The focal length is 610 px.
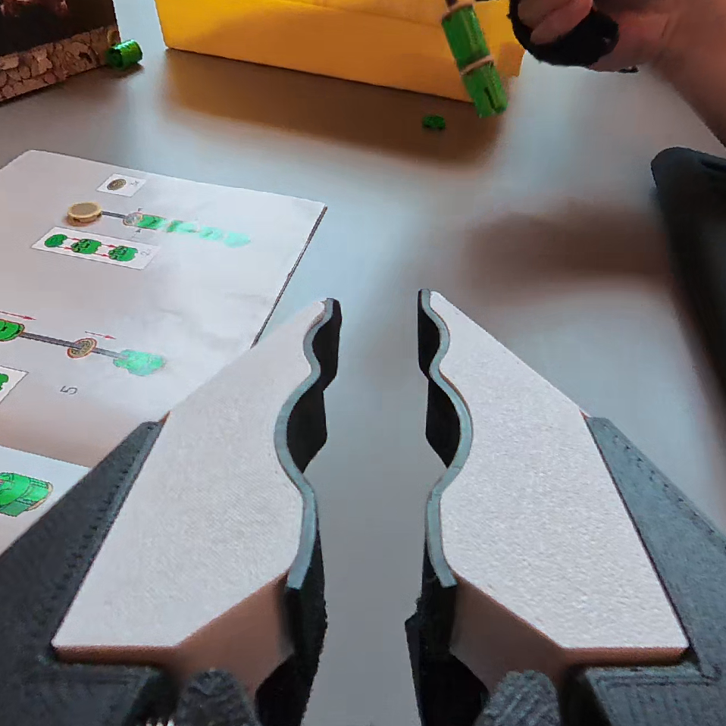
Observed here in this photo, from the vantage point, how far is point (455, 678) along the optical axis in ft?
0.539

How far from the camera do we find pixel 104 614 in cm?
6.9

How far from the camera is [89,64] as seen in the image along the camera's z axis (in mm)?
443

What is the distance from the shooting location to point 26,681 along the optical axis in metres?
0.063

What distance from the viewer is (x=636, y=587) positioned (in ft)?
0.226

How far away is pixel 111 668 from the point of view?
0.211 feet

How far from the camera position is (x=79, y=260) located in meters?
0.286

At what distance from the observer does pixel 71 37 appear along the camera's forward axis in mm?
423
